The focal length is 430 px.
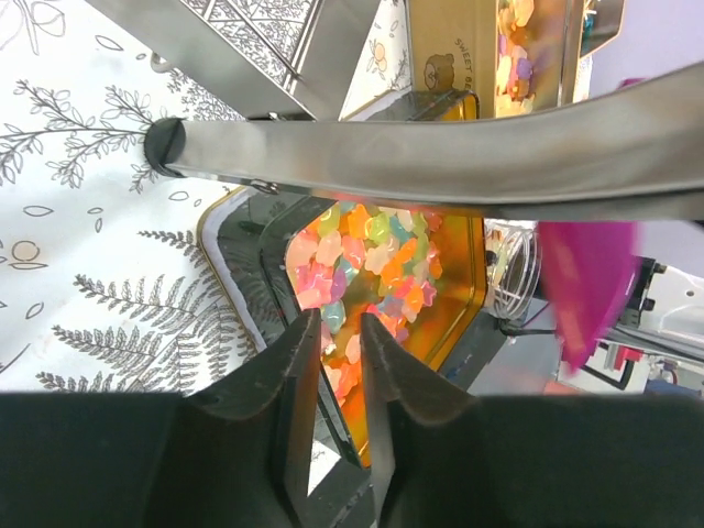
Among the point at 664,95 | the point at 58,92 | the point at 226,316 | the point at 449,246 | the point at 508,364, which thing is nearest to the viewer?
the point at 664,95

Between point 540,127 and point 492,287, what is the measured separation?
0.306 meters

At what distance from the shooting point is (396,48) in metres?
0.268

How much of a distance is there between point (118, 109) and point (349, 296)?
0.164 meters

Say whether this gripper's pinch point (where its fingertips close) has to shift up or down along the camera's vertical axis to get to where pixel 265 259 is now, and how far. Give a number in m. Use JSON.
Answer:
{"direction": "up", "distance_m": 0.021}

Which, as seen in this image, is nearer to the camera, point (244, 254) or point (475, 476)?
point (475, 476)

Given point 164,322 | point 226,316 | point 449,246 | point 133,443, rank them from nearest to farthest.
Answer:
point 133,443 < point 164,322 < point 226,316 < point 449,246

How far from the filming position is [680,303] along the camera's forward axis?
0.460 m

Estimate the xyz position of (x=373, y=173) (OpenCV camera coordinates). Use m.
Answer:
(0.007, -0.023, 0.104)

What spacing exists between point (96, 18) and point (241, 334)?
14.8cm

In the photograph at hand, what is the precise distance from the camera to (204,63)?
0.368 feet

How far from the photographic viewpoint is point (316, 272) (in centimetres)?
24.1

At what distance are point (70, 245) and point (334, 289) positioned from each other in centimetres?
14.1

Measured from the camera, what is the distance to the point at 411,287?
320 mm

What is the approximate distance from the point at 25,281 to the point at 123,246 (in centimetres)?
3.4

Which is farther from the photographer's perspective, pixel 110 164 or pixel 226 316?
pixel 226 316

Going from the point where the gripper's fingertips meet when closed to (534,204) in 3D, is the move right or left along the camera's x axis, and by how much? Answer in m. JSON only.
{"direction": "right", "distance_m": 0.035}

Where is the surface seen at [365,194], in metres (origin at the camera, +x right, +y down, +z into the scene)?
(0.005, -0.018, 0.106)

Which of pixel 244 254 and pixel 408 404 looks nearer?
pixel 408 404

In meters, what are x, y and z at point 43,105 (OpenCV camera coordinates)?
(-0.097, -0.052, 0.137)

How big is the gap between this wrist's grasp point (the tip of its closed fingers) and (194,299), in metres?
0.083

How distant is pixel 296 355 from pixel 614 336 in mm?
887

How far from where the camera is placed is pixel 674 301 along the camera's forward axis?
0.463 m

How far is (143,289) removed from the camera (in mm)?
178

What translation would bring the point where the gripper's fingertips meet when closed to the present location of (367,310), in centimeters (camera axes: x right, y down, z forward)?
(1.8, 1.1, 14.2)

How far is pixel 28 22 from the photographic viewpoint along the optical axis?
0.130m

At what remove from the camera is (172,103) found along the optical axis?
0.169 meters
